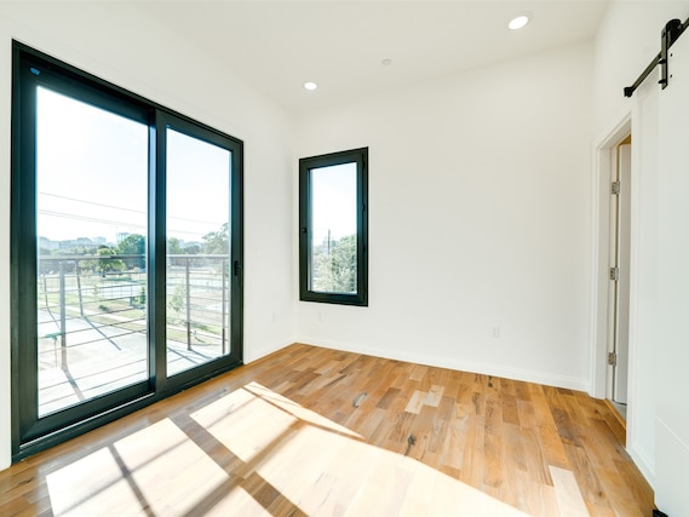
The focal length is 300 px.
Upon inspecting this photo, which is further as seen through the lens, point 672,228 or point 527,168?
point 527,168

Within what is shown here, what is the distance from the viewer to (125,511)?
4.39ft

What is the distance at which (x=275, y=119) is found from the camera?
3705mm

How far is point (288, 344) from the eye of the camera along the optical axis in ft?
12.9

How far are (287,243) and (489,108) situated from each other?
2683 mm

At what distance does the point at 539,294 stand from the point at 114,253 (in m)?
3.57

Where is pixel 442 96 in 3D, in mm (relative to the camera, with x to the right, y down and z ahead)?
(1008, -1692, 3230)

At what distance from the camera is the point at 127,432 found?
6.39 ft

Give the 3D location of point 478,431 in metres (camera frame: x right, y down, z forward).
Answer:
(0.88, 1.15, 2.07)

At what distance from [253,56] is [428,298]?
9.67 ft

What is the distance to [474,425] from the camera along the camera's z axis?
2143 millimetres

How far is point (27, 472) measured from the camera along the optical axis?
1557 millimetres

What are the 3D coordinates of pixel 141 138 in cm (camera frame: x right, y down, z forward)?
(-163, -96, 236)

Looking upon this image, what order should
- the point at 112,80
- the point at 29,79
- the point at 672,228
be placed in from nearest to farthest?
the point at 672,228 → the point at 29,79 → the point at 112,80

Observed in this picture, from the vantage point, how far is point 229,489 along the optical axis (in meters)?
1.50

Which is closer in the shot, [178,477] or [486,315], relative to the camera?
[178,477]

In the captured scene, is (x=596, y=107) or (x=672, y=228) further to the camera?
(x=596, y=107)

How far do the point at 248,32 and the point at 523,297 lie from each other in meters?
3.36

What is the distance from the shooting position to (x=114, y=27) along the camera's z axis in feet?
6.77

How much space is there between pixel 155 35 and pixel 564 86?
11.4 feet

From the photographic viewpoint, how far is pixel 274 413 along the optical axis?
2238mm

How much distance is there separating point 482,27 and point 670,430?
9.32 ft

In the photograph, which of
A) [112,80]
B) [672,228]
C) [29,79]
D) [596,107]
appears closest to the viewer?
[672,228]
